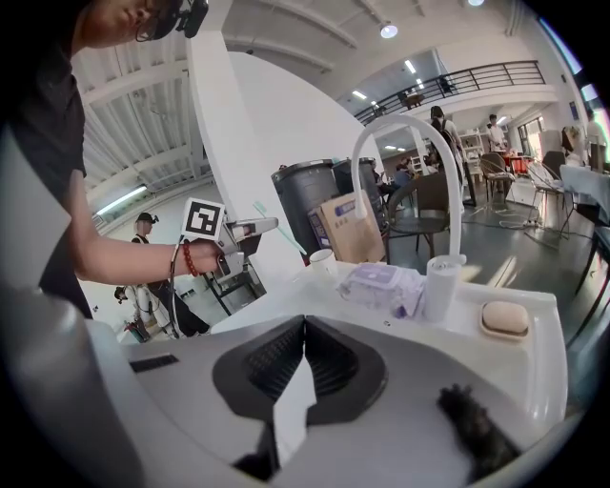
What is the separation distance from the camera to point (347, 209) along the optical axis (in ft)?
3.450

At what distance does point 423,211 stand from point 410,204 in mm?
2477

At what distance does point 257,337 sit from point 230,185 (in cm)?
69.0

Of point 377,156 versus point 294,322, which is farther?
point 377,156

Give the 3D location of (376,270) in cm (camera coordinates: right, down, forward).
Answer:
(15.5, 5.8, 29.8)

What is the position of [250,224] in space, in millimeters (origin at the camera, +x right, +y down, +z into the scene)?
(-113, -39, 275)

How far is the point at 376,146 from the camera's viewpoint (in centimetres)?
338.5

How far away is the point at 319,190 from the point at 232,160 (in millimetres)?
708

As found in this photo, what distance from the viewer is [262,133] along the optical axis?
5.360ft

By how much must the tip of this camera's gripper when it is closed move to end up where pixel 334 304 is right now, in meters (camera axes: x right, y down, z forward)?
(0.077, 0.103, 0.245)

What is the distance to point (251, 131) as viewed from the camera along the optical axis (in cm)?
61.3

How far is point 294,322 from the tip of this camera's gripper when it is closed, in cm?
1.1

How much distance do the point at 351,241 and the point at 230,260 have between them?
0.912 metres

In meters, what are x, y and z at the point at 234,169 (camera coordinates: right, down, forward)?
(-0.339, -0.353, 0.592)

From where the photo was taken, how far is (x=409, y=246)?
4.461 feet

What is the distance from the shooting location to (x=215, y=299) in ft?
7.633

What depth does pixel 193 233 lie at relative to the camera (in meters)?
0.204

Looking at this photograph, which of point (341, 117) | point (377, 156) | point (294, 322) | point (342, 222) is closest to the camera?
point (294, 322)

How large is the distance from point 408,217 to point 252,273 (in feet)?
6.001

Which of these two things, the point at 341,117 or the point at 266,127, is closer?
the point at 266,127

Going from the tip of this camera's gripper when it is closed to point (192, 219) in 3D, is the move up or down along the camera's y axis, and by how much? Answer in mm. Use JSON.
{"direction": "up", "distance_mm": 93}

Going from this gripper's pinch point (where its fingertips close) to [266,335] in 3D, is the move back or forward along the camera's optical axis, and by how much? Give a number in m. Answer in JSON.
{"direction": "back", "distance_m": 0.031}

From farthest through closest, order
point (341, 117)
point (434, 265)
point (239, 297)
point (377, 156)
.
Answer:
point (377, 156) → point (341, 117) → point (239, 297) → point (434, 265)

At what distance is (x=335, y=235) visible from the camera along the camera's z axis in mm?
944

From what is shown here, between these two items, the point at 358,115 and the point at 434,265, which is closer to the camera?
the point at 434,265

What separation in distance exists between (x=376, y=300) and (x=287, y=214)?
0.982m

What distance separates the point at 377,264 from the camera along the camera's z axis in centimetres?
31.5
